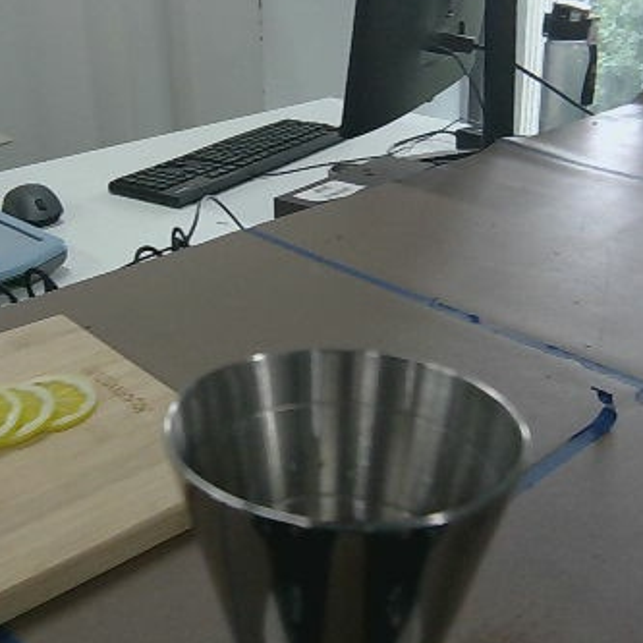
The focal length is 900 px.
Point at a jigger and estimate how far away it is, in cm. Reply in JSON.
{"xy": [350, 477], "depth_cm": 14.5}
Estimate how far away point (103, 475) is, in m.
0.462
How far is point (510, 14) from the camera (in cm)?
117.9
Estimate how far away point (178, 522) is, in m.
0.440
